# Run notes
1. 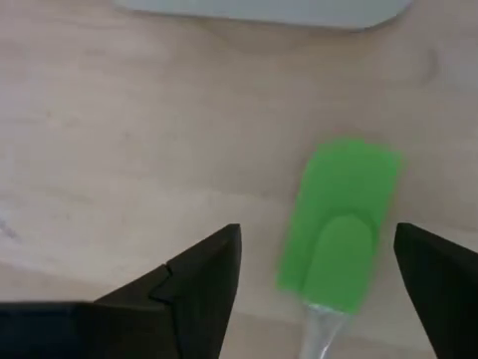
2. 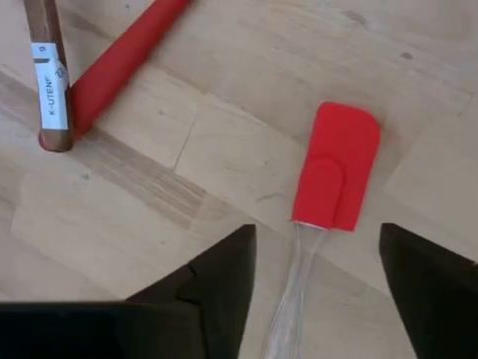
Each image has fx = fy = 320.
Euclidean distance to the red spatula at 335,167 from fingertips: 0.051 meters.
